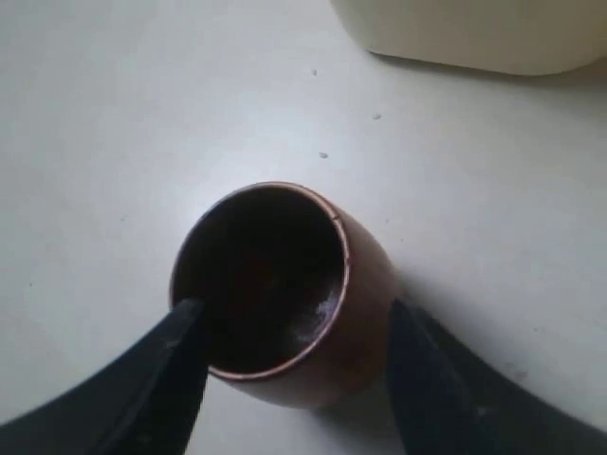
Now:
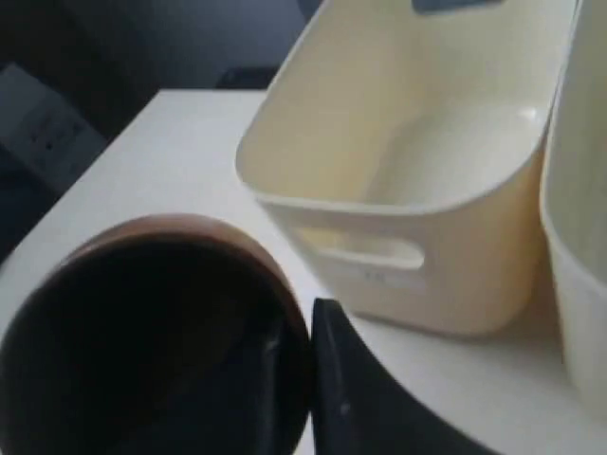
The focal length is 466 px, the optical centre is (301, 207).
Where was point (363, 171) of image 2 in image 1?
out of view
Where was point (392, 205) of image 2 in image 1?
out of view
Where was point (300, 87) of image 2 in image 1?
out of view
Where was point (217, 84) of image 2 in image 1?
out of view
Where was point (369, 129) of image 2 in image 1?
out of view
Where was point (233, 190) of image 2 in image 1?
out of view
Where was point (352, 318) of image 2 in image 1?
[372, 71]
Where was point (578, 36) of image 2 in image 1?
out of view
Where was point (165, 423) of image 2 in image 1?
on the gripper
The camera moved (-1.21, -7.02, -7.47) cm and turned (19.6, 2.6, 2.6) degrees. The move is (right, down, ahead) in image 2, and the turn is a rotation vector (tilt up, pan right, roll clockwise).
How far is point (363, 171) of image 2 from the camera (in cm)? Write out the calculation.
In image 1: out of view, so can't triangulate
Depth by eye ≈ 43.1 cm
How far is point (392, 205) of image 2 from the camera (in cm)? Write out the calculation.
In image 1: out of view, so can't triangulate
Depth by eye ≈ 41.1 cm
